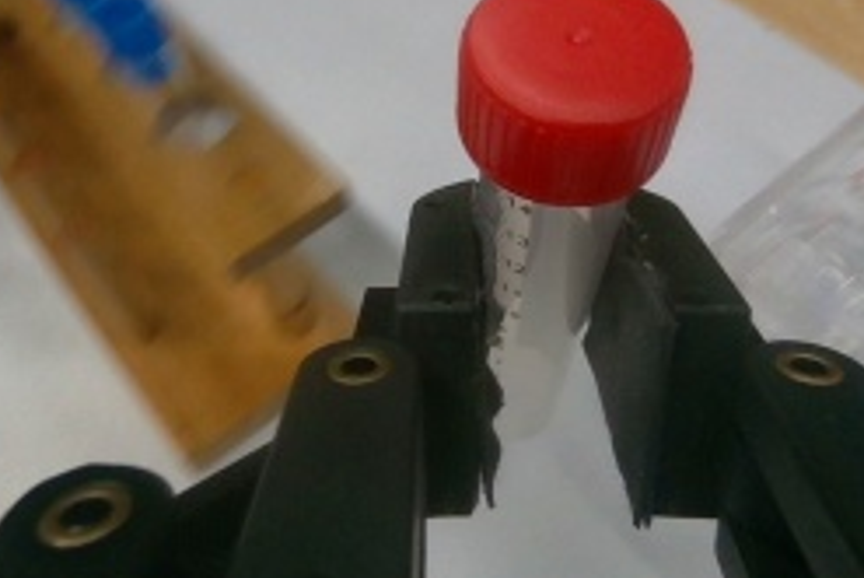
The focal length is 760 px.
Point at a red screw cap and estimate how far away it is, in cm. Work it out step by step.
Position in the image: (575, 50)
Opposite edges: (459, 87), (687, 87)
Span in the image = 687 − 459 = 228 px
Actual span ≈ 1.8 cm
Distance from the camera = focal length × actual span ÷ span in the image = 760 × 1.8 ÷ 228 = 6.0 cm
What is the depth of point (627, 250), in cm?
8.5
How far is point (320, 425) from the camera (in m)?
0.063
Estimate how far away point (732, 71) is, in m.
0.349
